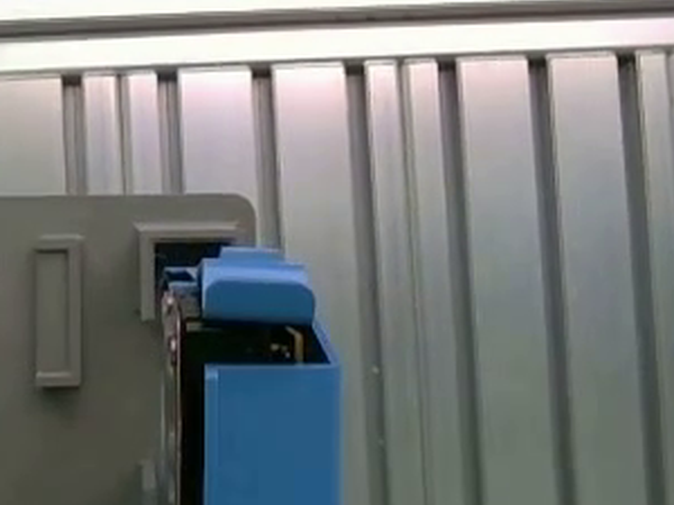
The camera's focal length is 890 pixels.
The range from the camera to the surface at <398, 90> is 38.6 centimetres.
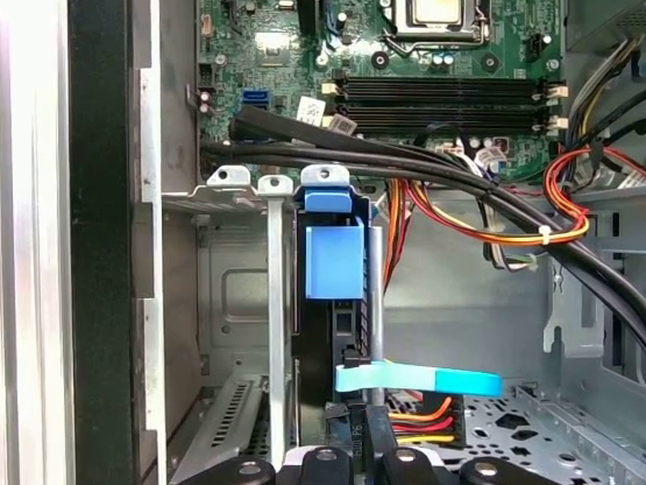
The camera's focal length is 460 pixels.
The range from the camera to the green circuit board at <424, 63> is 30.7 centimetres.
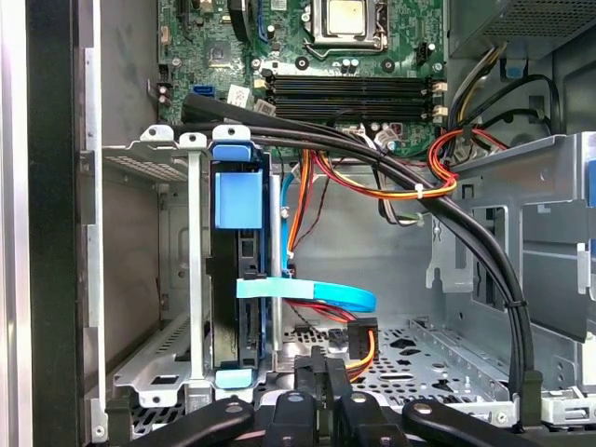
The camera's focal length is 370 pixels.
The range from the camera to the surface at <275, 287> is 16.5 centimetres.
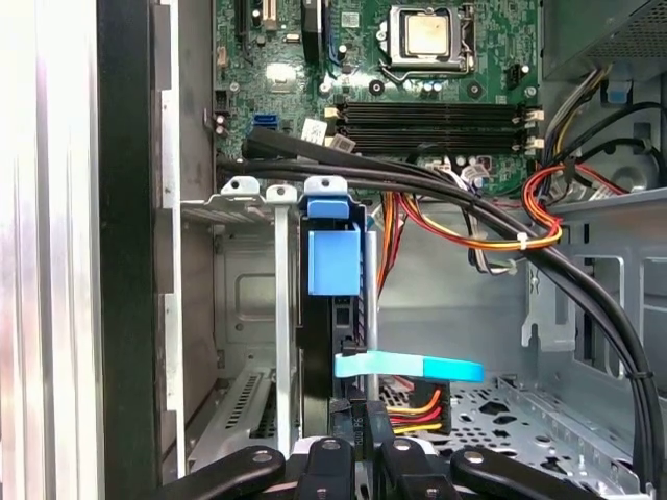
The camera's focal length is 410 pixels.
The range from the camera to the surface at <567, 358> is 28.5 centimetres.
